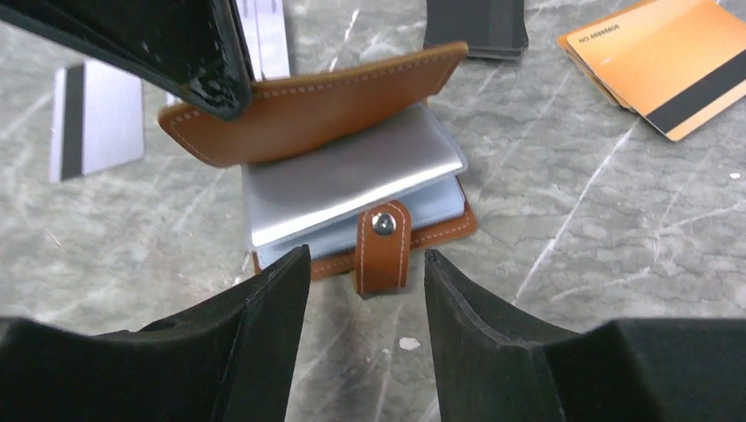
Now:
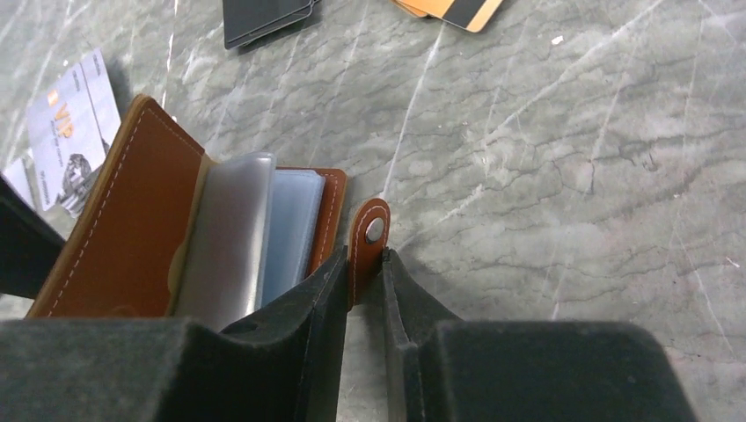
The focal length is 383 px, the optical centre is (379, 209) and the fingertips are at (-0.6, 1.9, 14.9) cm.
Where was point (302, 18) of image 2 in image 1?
[510, 58]
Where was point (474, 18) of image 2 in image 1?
[674, 129]
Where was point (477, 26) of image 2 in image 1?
[675, 137]
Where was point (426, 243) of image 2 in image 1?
[588, 299]
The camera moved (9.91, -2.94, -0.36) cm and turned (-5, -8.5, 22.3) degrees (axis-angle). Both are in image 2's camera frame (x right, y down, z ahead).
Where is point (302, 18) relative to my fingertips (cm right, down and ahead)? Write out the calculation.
Same point in image 1: (510, 58)
Lens distortion: small
Without the rotation = (510, 58) rotated by (5, 8.5, -22.3) degrees = (501, -45)
Parallax in x = 501 - 302 = 199 px
Pixels from centre = 501 - 379 = 122 px
Depth = (focal length × move right - pixels from centre × move ahead) / parallax = (383 × 9.91 - 122 × (-0.36)) / 199 = (3795.53 - (-43.92)) / 199 = 3839.45 / 199 = 19.3 cm
Right of the camera = (x - centre x) × depth / focal length = (302 - 379) × 19.3 / 383 = -3.9 cm
Down from the camera = (y - centre y) × depth / focal length = (18 - 209) × 19.3 / 383 = -9.6 cm
From the fingertips = (right, down, depth) - fingertips = (-3.9, -9.6, 19.3) - (-0.6, 1.9, 14.9) = (-3.3, -11.5, 4.4) cm
Between the fingers? no
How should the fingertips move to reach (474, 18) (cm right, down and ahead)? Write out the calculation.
Same point in image 1: (674, 129)
Lens distortion: small
Without the rotation = (674, 129) rotated by (5, 8.5, -22.3) degrees = (718, -58)
Parallax in x = 718 - 474 = 244 px
Pixels from centre = 718 - 379 = 339 px
Depth = (focal length × move right - pixels from centre × move ahead) / parallax = (383 × 9.91 - 339 × (-0.36)) / 244 = (3795.53 - (-122.04)) / 244 = 3917.57 / 244 = 16.1 cm
Right of the camera = (x - centre x) × depth / focal length = (474 - 379) × 16.1 / 383 = 4.0 cm
Down from the camera = (y - centre y) × depth / focal length = (18 - 209) × 16.1 / 383 = -8.0 cm
From the fingertips = (right, down, depth) - fingertips = (4.0, -8.0, 16.1) - (-0.6, 1.9, 14.9) = (4.6, -9.9, 1.2) cm
Between the fingers? no
